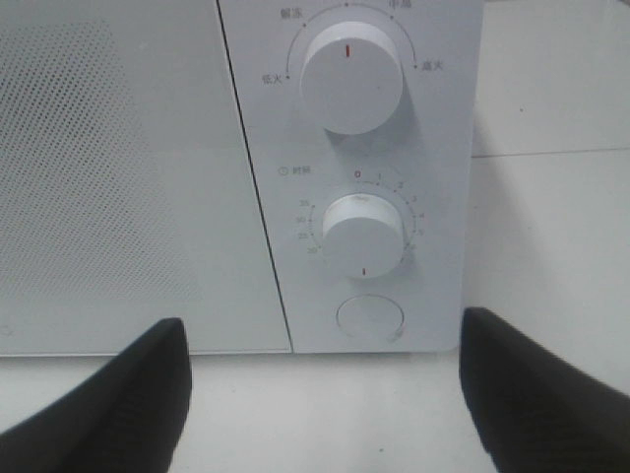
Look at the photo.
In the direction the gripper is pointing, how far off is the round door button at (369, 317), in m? About 0.12 m.
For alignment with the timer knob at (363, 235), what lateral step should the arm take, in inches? Right by 1 in.
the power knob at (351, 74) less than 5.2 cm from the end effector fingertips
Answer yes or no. No.
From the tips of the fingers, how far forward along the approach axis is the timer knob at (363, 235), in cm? About 9 cm.
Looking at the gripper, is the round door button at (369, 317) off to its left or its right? Right.
